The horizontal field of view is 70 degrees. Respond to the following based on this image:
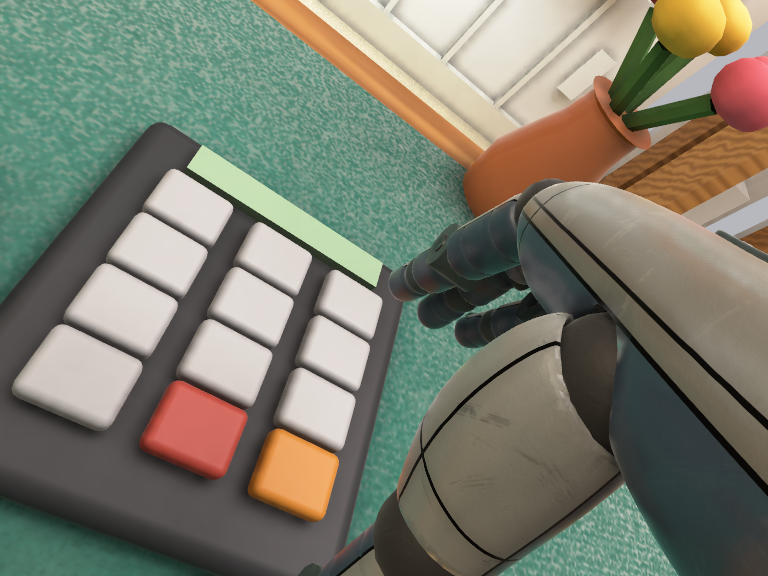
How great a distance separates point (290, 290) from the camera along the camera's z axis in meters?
0.346

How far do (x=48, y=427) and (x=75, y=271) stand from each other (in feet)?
0.267

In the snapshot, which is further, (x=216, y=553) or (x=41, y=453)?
(x=216, y=553)

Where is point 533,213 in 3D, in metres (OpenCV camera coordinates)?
(0.031, -0.016, 0.115)

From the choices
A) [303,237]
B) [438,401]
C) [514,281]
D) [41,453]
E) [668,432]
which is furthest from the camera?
[303,237]

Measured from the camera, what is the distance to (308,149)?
460 mm

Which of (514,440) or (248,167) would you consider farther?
(248,167)

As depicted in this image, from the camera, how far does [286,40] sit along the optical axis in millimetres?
506

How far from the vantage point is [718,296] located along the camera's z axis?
0.069 m

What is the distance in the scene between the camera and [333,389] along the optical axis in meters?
0.331

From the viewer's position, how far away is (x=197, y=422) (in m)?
0.275

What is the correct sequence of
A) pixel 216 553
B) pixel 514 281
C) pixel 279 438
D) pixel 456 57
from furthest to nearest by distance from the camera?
1. pixel 456 57
2. pixel 279 438
3. pixel 216 553
4. pixel 514 281

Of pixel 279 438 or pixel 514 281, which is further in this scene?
pixel 279 438

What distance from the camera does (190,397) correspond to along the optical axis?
0.914ft

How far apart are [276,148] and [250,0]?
0.167 meters

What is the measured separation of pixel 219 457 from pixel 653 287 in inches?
9.72

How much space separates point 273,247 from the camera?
35.1cm

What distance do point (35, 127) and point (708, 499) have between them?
383mm

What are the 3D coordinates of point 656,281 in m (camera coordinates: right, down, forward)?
(0.038, -0.001, 0.077)

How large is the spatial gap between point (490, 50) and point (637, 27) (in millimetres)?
505

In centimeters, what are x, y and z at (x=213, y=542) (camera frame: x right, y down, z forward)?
(-8.4, 12.5, 26.9)

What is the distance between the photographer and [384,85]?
1.891 ft
